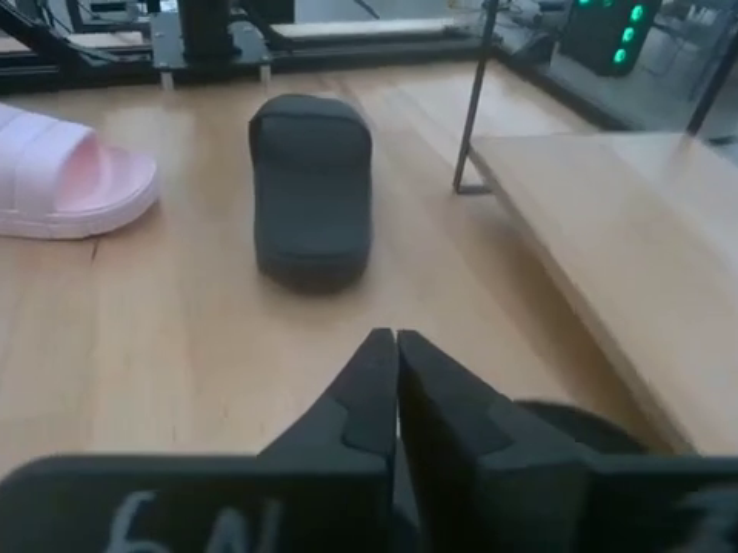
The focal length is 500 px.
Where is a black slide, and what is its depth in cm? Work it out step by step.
Pixel: (308, 131)
Edges: (255, 193), (371, 193)
Size in pixels = 371 − 255 = 116 px
Actual size ≈ 8.2 cm
Distance from the camera = focal length × actual size / size in pixels = 500 × 8.2 / 116 = 35.3 cm
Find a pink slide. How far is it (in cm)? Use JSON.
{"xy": [17, 175], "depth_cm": 31.7}
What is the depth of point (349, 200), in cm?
34.8
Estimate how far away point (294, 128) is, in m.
0.376
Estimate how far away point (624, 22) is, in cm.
313.2
